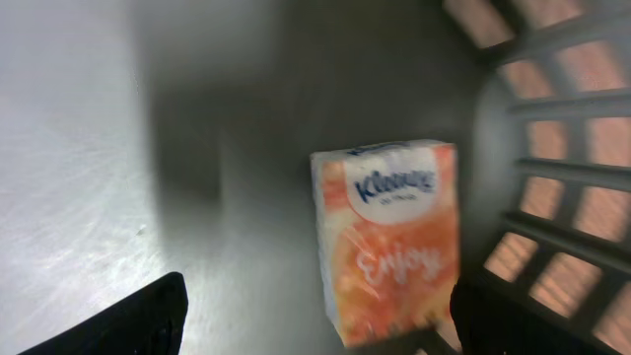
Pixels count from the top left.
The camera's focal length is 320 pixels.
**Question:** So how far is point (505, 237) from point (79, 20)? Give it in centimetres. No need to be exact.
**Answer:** 19 centimetres

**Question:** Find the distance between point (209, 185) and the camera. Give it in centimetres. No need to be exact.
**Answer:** 13 centimetres

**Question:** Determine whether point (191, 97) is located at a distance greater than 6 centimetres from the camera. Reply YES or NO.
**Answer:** YES

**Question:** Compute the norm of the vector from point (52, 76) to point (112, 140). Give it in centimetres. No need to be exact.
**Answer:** 3 centimetres

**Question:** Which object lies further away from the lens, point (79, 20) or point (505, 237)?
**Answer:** Point (505, 237)

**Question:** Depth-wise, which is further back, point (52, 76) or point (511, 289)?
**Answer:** Point (511, 289)

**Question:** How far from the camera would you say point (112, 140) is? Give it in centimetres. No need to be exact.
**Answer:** 11 centimetres

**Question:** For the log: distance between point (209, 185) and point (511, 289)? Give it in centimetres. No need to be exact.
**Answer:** 13 centimetres

